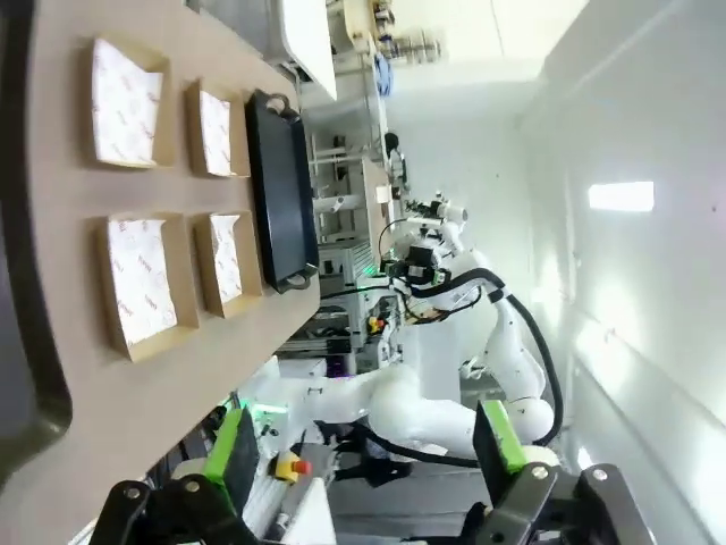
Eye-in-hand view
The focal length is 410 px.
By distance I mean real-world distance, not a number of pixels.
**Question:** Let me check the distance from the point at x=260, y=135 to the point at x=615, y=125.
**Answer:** ~2.82 meters

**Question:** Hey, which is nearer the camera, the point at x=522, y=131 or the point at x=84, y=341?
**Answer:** the point at x=84, y=341

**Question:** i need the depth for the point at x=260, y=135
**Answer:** ~0.69 meters

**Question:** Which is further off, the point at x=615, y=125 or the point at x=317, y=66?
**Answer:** the point at x=615, y=125

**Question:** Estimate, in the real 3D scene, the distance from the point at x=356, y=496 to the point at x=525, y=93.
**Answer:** ~4.50 meters

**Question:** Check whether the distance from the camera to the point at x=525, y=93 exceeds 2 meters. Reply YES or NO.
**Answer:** YES

